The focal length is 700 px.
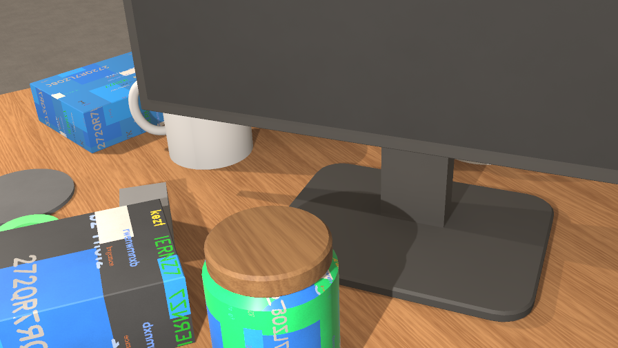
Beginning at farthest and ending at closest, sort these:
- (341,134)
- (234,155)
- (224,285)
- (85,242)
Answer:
(234,155), (341,134), (85,242), (224,285)

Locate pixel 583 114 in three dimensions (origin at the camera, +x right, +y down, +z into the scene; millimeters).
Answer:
(189, -41, 483)

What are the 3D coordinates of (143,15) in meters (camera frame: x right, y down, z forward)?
(-0.140, -0.134, 0.592)

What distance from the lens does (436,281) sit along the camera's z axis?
52.5cm

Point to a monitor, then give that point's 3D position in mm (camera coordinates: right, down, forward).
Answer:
[419, 116], at (84, -44, 534)

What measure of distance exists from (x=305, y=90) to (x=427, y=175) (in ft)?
0.394

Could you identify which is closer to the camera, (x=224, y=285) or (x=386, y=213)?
(x=224, y=285)

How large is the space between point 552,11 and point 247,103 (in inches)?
10.00

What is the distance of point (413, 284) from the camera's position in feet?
1.715

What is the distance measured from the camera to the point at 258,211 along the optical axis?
1.420 feet

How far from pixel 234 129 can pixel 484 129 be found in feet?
0.899

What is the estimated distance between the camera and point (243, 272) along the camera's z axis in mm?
381

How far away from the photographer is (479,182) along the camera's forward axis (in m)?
0.666

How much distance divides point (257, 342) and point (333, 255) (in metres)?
0.068

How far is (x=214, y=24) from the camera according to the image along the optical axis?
22.37 inches

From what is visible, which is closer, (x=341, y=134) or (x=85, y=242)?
(x=85, y=242)

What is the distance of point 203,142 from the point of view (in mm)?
694

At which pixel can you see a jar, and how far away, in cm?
[272, 280], 37.6 cm

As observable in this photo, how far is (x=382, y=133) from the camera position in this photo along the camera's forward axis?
55.4cm
